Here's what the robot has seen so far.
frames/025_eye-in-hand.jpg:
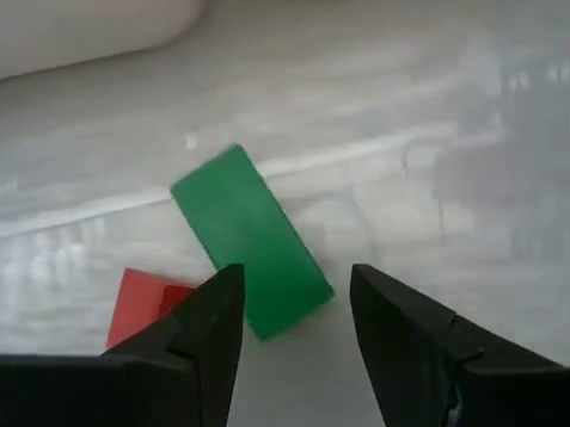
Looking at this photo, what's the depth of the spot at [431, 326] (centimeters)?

I'd estimate 7.1 cm.

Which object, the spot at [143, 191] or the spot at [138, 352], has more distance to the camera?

The spot at [143, 191], by depth.

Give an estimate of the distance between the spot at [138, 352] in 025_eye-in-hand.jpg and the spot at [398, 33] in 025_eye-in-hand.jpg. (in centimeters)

My estimate is 14.3 cm.

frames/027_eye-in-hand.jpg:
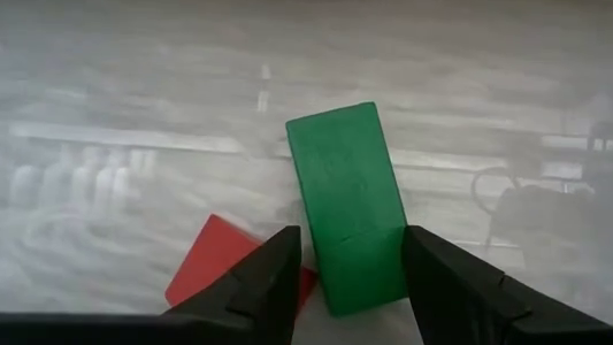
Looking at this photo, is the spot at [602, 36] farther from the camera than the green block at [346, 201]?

Yes

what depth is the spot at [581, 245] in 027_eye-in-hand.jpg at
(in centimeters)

I'd estimate 12.1 cm.

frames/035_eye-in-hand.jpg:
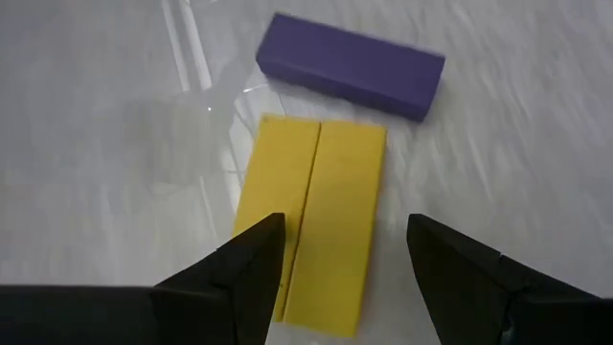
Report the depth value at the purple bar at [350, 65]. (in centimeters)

Around 12.8 cm.

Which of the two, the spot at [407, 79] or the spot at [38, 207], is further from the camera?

The farther one is the spot at [38, 207].

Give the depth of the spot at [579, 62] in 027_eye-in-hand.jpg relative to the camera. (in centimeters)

About 13.1 cm from the camera.

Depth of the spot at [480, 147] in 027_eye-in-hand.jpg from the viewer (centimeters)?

Roughly 12.6 cm.

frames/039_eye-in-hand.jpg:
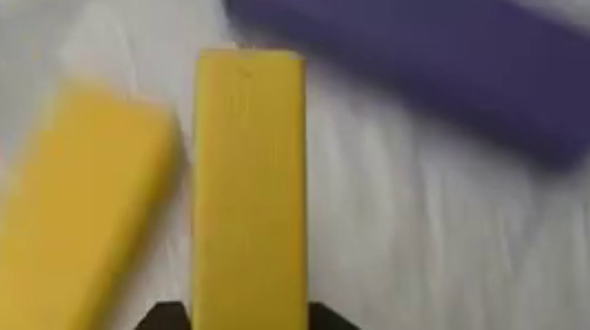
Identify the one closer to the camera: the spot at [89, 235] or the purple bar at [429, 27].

The spot at [89, 235] is nearer.

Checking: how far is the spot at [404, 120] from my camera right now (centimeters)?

The depth is 14.6 cm.

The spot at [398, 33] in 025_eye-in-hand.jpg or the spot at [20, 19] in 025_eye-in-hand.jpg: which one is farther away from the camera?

I think the spot at [398, 33] in 025_eye-in-hand.jpg.

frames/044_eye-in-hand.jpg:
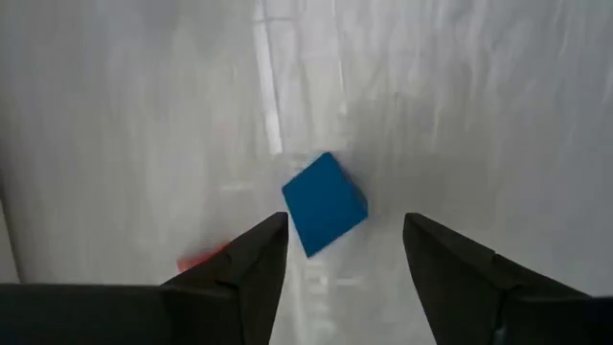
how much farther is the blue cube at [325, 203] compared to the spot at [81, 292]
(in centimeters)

The blue cube at [325, 203] is 10.1 cm farther back.

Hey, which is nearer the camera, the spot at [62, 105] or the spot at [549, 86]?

The spot at [549, 86] is nearer the lens.

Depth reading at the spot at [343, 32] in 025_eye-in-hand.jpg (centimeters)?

Approximately 14.9 cm.

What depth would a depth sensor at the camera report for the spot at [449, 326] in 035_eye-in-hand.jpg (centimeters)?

I'd estimate 7.9 cm.

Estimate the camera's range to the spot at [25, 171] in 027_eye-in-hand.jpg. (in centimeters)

That's 12.6 cm.

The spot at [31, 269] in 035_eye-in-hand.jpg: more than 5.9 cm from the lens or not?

Yes

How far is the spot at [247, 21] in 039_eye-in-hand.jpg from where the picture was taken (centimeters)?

Approximately 14.9 cm.

